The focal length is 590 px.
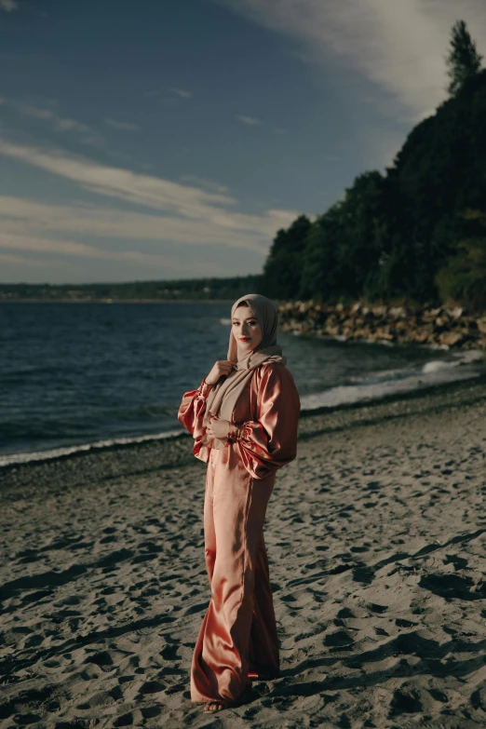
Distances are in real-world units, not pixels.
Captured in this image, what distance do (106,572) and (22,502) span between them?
4.58 m

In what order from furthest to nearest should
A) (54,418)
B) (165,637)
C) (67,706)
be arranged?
(54,418), (165,637), (67,706)

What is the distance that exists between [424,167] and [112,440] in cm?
4797

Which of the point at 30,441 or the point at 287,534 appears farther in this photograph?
the point at 30,441

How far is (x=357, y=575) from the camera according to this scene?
17.9 ft

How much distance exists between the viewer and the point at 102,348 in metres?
52.2

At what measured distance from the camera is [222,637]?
132 inches

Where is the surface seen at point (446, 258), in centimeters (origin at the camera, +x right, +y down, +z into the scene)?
(1800, -939, 5206)

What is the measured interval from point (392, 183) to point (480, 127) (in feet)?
31.2

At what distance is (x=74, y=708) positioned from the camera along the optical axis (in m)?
3.69

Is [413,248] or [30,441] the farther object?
[413,248]

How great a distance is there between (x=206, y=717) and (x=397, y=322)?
51.1 m

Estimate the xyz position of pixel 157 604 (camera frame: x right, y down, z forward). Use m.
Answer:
(-0.80, 2.25, 5.52)

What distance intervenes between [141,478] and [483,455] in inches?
256

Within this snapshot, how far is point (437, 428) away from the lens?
1409 centimetres

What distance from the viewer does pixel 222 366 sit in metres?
3.46

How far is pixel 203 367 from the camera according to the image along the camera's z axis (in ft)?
117

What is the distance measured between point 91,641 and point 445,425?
11.5m

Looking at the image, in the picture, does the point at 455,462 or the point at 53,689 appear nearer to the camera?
the point at 53,689

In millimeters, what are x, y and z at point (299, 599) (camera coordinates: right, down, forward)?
(492, 2050, 5141)

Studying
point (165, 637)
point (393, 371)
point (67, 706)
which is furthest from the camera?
point (393, 371)

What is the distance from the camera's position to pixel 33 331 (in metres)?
78.2

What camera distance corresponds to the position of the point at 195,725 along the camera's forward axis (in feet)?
10.5
